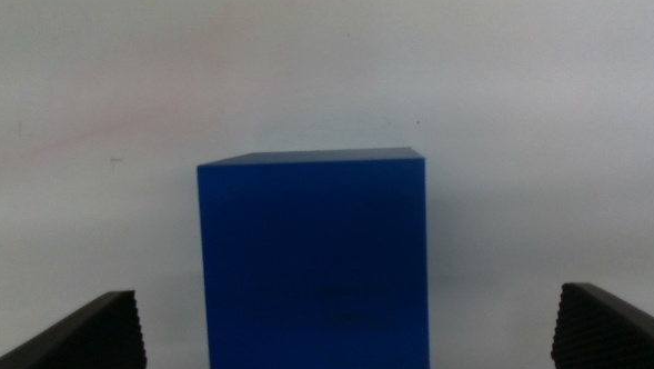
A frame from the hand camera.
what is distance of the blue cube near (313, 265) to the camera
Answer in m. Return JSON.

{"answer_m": 0.110}

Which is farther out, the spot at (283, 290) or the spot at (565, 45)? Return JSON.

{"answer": "spot at (565, 45)"}

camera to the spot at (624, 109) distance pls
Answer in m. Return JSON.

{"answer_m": 0.150}

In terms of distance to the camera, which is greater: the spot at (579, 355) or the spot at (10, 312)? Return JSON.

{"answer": "spot at (10, 312)"}

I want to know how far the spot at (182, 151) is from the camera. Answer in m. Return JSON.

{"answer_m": 0.162}

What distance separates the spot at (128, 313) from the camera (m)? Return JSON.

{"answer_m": 0.112}

